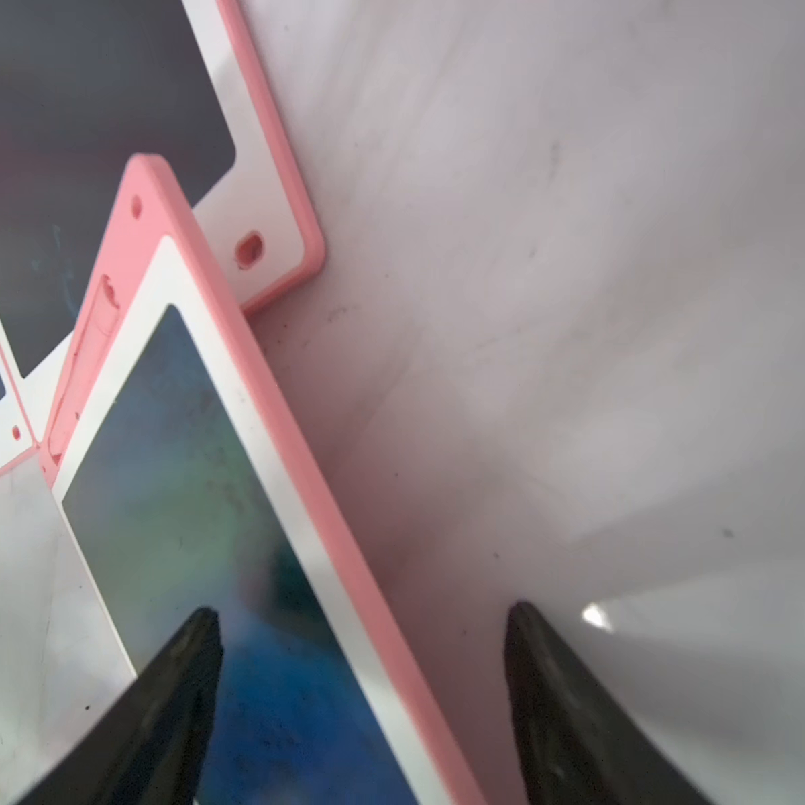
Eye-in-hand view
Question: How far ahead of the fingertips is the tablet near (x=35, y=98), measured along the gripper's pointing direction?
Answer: about 10.6cm

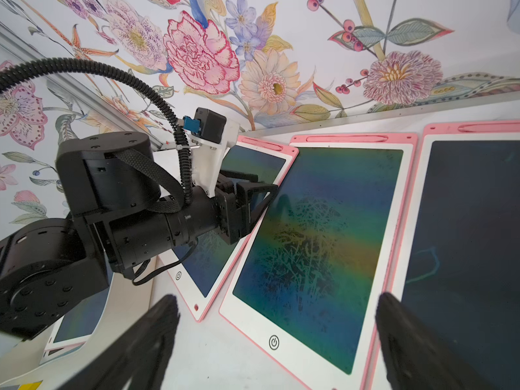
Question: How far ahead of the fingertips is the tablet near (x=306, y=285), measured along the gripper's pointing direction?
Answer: about 11.9cm

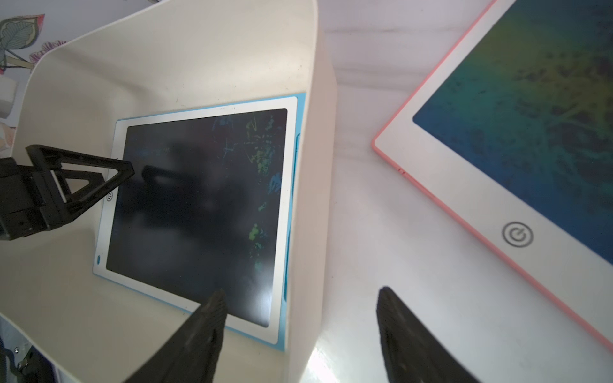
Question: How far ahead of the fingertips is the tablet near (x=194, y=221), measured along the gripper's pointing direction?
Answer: about 10.5cm

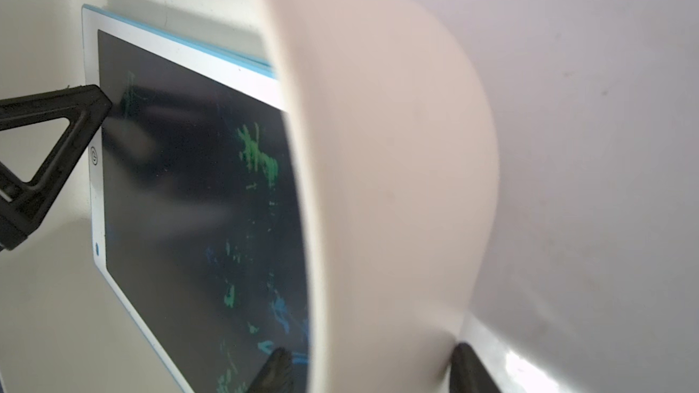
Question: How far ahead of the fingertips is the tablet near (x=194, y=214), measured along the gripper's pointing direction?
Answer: about 7.9cm

